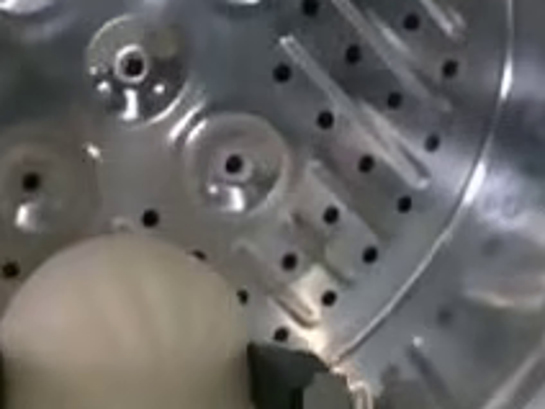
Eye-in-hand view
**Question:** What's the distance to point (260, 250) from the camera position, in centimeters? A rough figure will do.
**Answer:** 31 centimeters

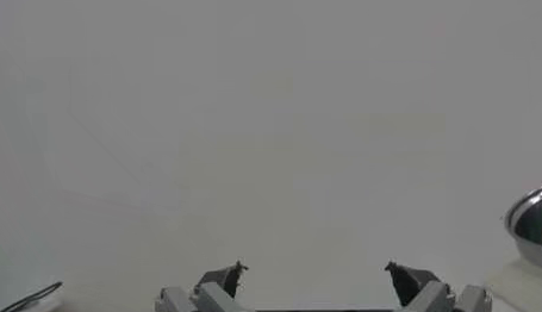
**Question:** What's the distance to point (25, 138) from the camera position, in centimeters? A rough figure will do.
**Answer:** 67 centimeters

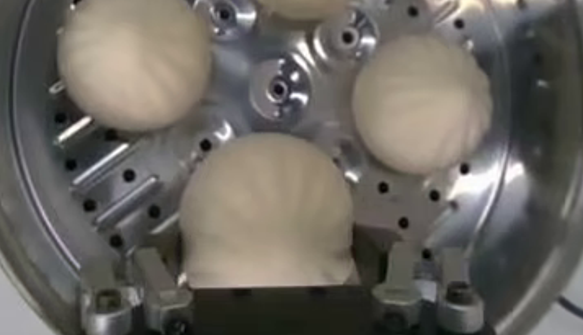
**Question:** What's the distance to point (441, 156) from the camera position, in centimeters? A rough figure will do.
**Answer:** 28 centimeters

